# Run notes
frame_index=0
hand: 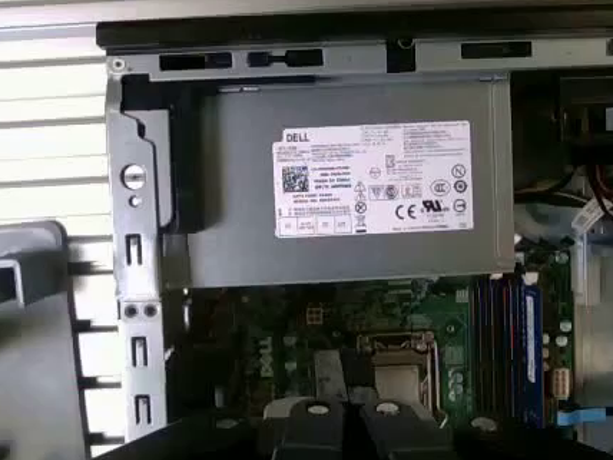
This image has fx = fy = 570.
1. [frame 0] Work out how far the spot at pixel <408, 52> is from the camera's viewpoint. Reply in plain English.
Its depth is about 21.0 cm.
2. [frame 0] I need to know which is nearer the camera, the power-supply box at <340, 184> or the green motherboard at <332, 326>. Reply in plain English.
the power-supply box
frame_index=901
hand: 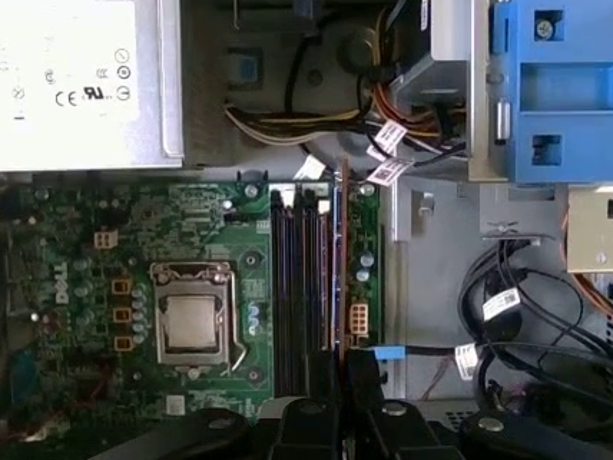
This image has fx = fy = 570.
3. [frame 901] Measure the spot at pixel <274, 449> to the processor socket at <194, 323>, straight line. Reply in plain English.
About 26.8 cm, straight-line.
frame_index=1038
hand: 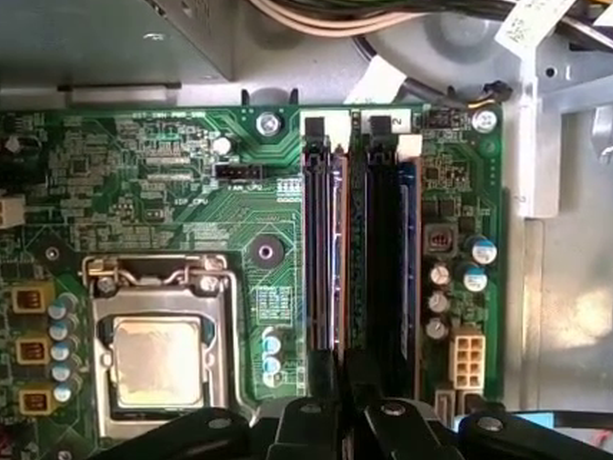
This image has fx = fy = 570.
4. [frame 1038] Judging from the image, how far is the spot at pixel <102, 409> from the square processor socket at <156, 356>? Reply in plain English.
They're about 2.8 cm apart.
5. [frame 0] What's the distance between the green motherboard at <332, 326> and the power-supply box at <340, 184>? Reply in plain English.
Roughly 16.9 cm in a straight line.
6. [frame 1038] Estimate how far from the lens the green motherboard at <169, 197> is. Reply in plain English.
The camera is 19.3 cm from the green motherboard at <169, 197>.
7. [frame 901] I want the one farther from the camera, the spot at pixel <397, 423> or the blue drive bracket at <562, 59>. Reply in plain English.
The blue drive bracket at <562, 59>, by depth.
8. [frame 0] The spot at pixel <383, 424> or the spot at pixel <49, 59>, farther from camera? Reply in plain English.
Farther: the spot at pixel <49, 59>
